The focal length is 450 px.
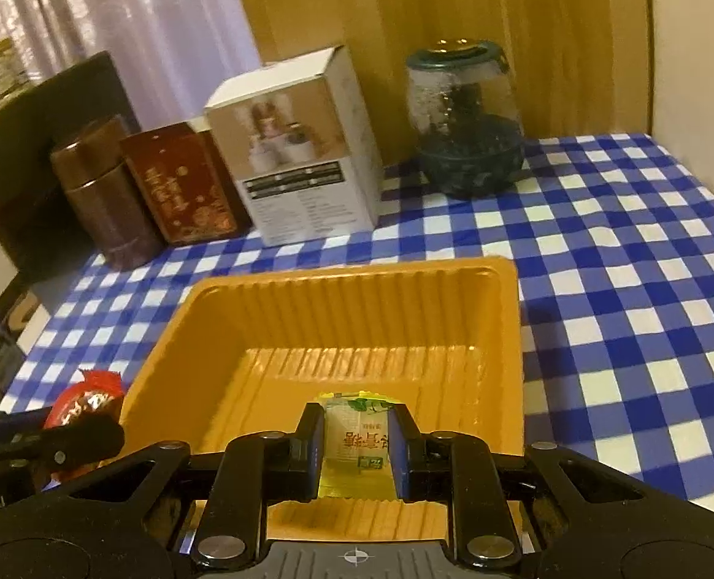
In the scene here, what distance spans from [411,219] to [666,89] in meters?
0.39

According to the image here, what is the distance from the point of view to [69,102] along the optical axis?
0.68 meters

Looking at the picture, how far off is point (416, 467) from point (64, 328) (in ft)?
1.89

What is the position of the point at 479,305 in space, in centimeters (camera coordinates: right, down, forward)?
(8.8, 1.1, 32.2)

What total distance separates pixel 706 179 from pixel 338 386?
485 millimetres

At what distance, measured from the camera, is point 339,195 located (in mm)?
474

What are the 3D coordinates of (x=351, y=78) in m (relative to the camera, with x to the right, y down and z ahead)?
(-0.006, -0.238, 0.479)

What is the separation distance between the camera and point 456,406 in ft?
1.01

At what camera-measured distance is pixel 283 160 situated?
45.3 centimetres

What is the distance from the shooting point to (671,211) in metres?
0.40

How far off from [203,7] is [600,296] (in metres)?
1.39

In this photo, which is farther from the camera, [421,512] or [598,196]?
[598,196]

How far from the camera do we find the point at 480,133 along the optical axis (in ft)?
1.45

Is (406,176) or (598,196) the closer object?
(598,196)

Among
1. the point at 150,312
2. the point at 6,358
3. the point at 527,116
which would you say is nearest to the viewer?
the point at 150,312

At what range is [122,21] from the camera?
1183 mm

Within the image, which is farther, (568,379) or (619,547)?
(568,379)

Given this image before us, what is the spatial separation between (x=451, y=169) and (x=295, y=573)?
46.5 centimetres

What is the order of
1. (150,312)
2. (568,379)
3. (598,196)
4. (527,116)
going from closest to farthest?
(568,379), (598,196), (150,312), (527,116)

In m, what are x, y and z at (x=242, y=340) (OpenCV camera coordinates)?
(-0.103, 0.046, 0.405)

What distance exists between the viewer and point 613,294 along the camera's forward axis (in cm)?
34.5

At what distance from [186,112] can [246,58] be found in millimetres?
276

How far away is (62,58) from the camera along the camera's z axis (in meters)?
1.17
